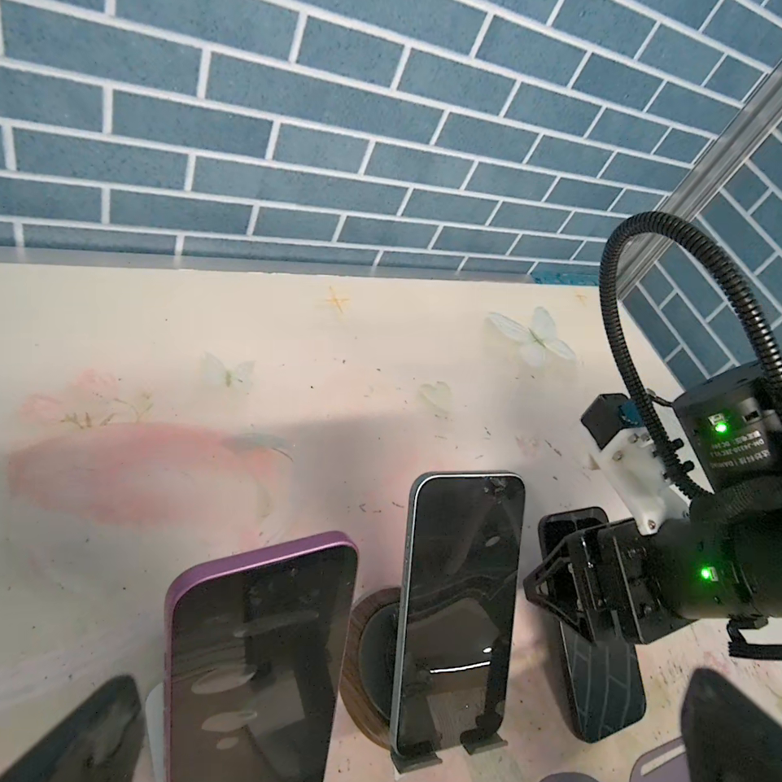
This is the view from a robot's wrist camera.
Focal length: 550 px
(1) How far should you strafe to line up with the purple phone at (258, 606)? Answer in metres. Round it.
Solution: About 0.05 m left, I think.
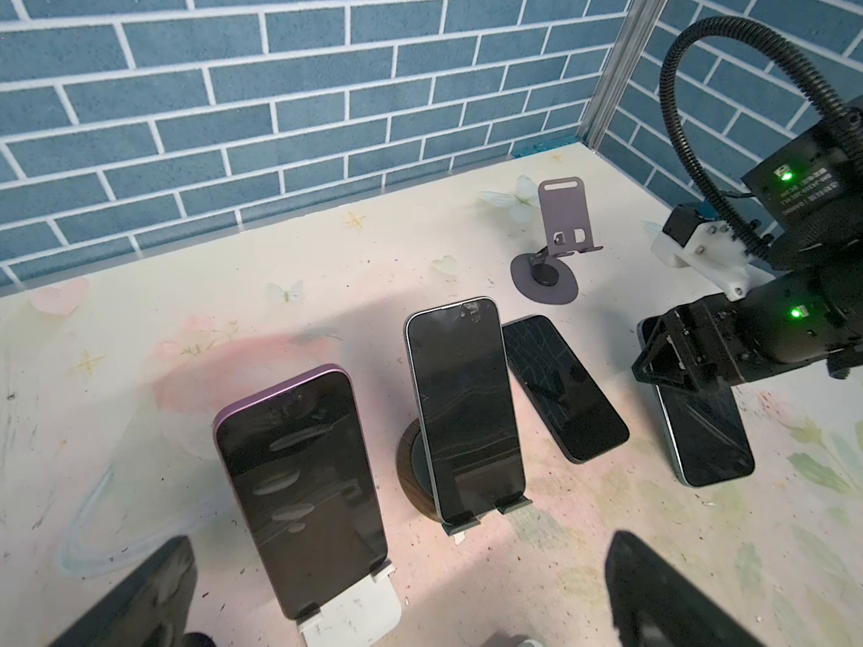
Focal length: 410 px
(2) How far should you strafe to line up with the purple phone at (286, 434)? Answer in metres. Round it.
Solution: About 0.06 m left, I think.
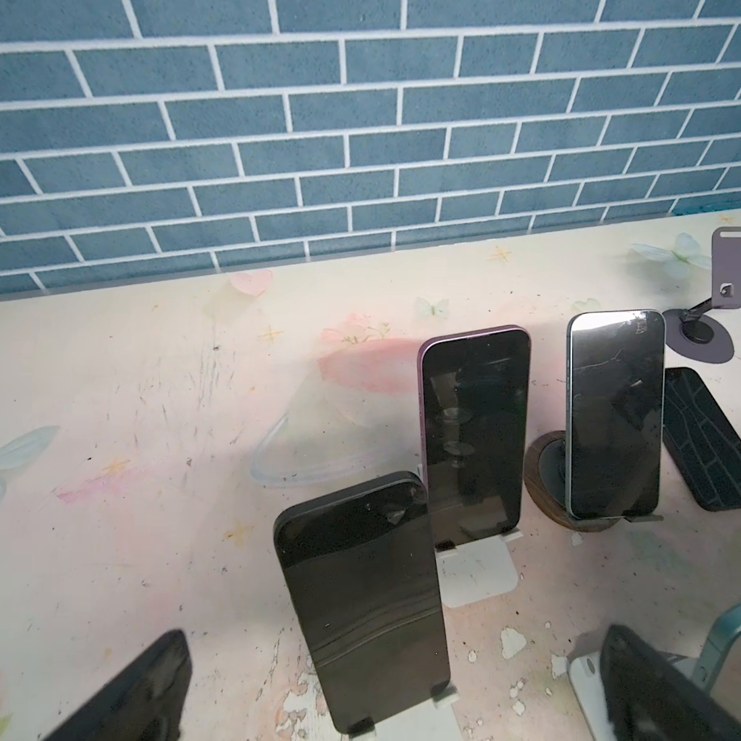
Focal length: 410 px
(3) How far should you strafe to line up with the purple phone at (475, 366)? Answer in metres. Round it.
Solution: About 0.05 m right, I think.
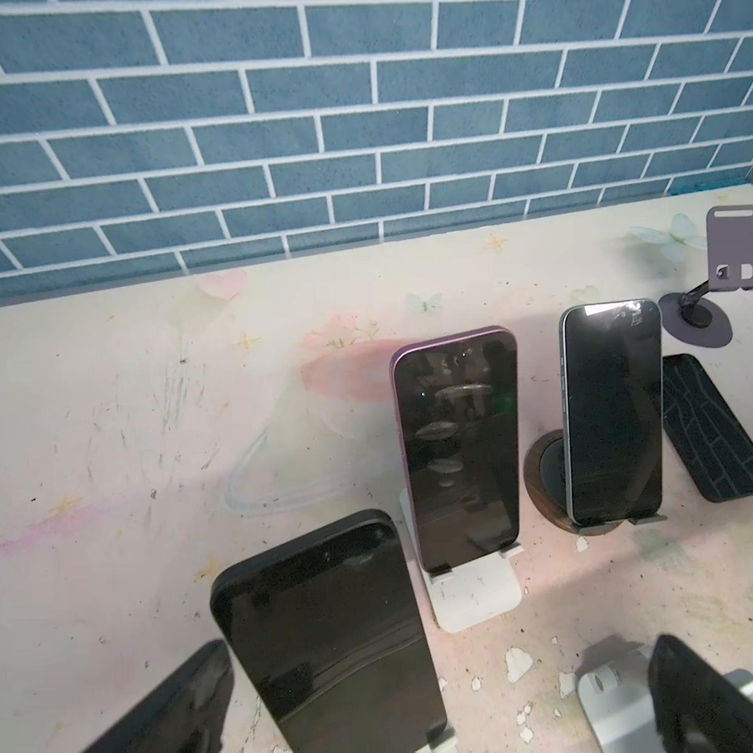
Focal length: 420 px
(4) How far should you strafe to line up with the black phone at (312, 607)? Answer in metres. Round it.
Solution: About 0.05 m left, I think.
